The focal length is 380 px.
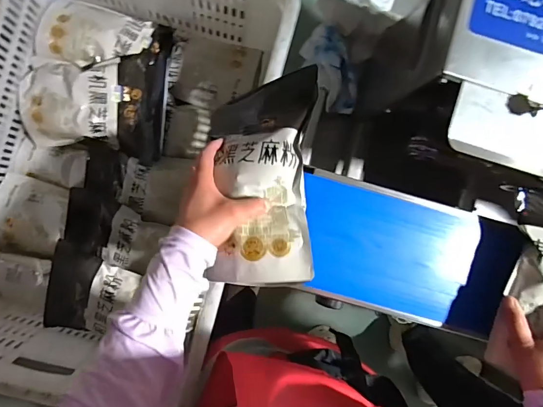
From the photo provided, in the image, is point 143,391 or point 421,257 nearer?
point 143,391

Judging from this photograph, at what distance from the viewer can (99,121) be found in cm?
60.8

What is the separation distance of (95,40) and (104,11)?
0.069 meters

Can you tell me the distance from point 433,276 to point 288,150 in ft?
0.849

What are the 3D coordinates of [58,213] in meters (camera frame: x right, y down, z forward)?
(-0.372, 0.017, 0.642)

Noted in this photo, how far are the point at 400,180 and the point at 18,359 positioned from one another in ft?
2.028

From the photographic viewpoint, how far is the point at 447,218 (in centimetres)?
49.0

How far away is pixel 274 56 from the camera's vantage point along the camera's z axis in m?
0.504

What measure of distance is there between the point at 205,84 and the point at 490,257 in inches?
19.38

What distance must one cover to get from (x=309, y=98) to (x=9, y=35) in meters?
0.477

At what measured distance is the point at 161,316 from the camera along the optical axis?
0.346m

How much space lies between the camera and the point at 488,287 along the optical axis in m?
0.477

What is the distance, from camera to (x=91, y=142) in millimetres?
608

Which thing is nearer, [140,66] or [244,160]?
[244,160]

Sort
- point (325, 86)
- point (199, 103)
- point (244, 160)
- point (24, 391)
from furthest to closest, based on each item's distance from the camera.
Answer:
point (199, 103) > point (325, 86) > point (24, 391) > point (244, 160)

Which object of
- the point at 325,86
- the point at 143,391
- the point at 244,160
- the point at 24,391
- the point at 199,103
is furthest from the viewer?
the point at 199,103

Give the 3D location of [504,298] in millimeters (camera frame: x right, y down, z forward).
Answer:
(273, 111, 465)

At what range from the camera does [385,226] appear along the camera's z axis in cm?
52.4

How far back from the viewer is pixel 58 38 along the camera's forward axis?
609mm

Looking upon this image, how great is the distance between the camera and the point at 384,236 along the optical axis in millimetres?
525

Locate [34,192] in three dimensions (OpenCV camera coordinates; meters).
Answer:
(-0.409, -0.020, 0.632)

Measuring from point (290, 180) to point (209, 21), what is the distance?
0.370 meters
